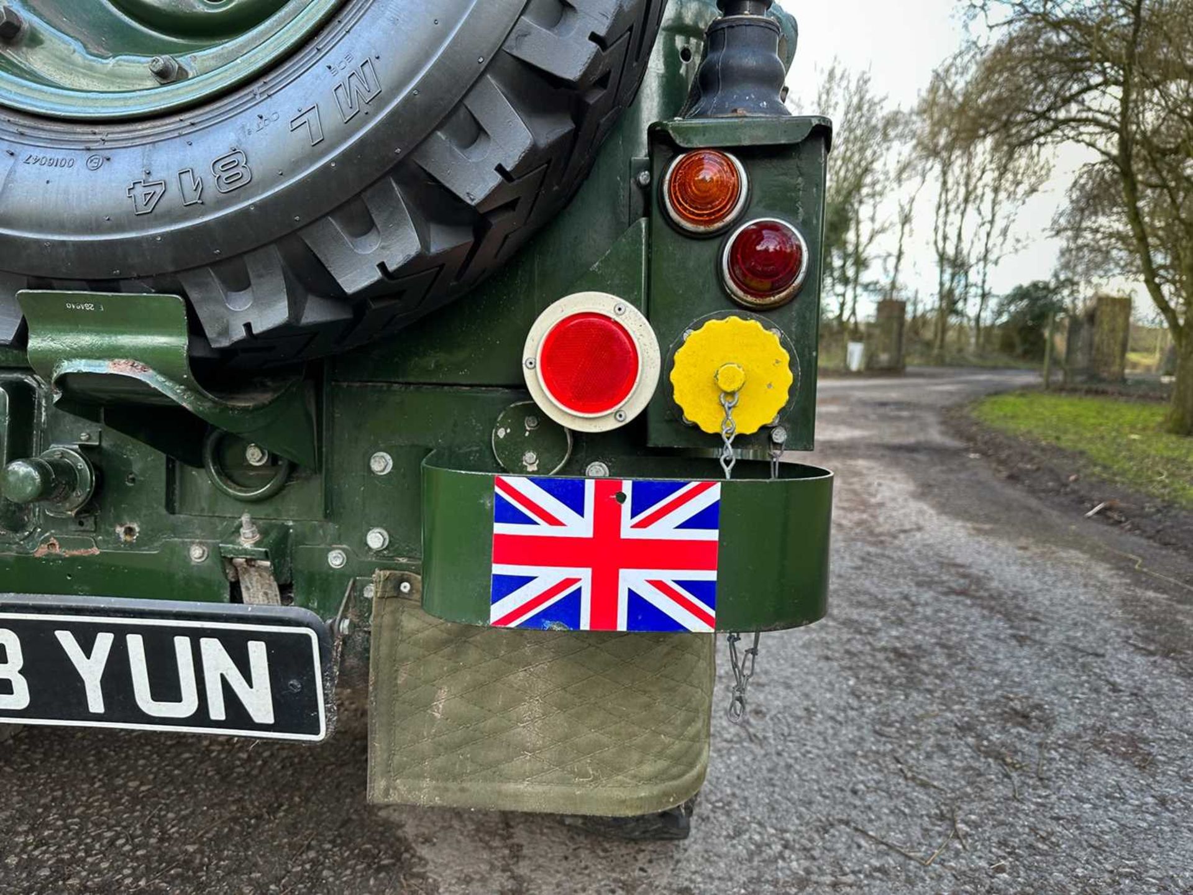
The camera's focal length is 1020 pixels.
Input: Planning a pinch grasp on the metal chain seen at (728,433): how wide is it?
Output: 1.3 centimeters
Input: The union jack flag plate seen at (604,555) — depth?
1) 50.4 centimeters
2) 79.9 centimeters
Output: 2
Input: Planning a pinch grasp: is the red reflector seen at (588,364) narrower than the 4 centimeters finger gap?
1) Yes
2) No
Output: 2
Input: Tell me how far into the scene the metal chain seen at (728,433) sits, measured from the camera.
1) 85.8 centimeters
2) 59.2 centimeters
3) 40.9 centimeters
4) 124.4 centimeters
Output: 1
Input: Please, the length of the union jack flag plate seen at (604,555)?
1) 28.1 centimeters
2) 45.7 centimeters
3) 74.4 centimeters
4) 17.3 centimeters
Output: 4
